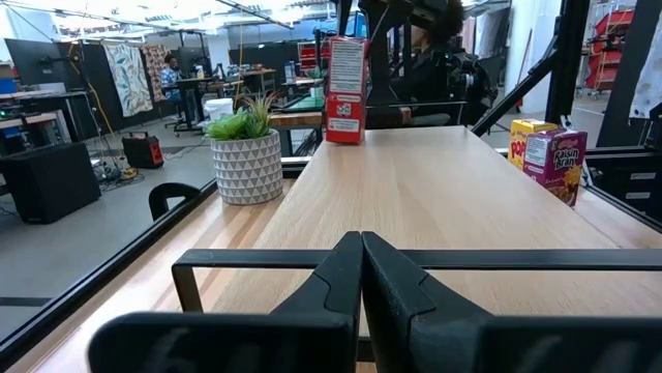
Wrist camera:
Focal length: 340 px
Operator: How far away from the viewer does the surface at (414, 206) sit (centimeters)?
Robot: roughly 23.4 cm
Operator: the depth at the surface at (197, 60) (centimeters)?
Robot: roughly 498.5 cm
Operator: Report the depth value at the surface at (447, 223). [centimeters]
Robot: roughly 20.6 cm
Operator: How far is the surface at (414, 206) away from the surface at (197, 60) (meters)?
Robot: roughly 5.541 m
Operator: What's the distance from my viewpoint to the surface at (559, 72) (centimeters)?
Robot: roughly 65.4 cm
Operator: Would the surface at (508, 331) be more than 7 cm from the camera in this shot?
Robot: no
